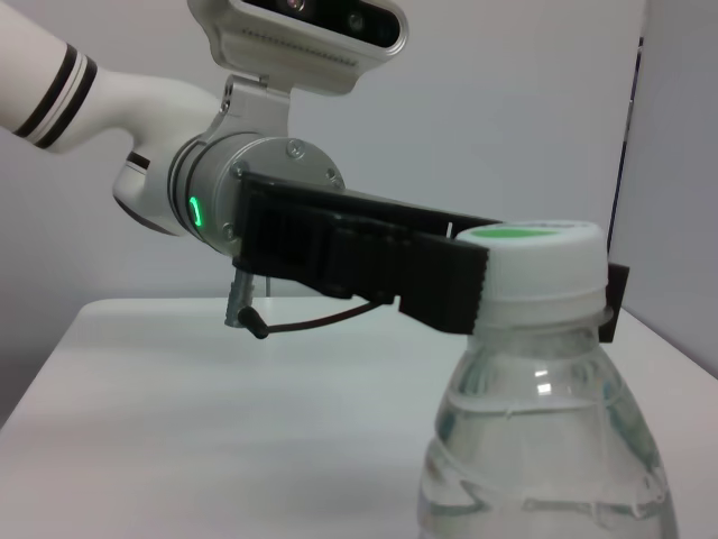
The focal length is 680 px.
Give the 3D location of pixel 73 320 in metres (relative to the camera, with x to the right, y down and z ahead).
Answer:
(-0.320, 0.054, 0.750)

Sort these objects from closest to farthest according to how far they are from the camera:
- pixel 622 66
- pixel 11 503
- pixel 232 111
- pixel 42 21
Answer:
pixel 232 111 < pixel 11 503 < pixel 42 21 < pixel 622 66

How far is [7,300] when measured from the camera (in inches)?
28.79

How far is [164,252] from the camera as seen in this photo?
2.430 ft

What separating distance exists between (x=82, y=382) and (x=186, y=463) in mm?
155

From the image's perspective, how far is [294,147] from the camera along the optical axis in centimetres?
29.3

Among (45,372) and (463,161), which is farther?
(463,161)

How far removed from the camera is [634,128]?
2.457 feet

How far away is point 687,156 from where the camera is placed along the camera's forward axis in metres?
0.665

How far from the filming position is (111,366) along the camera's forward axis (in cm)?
59.4

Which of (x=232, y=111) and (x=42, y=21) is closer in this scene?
(x=232, y=111)

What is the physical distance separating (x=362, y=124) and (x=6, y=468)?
0.458 meters

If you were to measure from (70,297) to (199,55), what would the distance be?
0.294 meters

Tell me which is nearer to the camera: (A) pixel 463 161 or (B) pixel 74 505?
(B) pixel 74 505

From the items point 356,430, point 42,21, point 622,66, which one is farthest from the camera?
point 622,66

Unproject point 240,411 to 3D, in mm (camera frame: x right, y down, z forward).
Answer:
(-98, 109, 533)

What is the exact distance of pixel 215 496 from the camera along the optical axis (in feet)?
1.422

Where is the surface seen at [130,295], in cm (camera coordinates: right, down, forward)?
(-25.9, 2.7, 75.1)

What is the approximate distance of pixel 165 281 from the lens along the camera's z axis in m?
0.753

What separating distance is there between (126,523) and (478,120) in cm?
52.4

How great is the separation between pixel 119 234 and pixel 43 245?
0.077 metres

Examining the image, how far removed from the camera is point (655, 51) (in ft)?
2.317
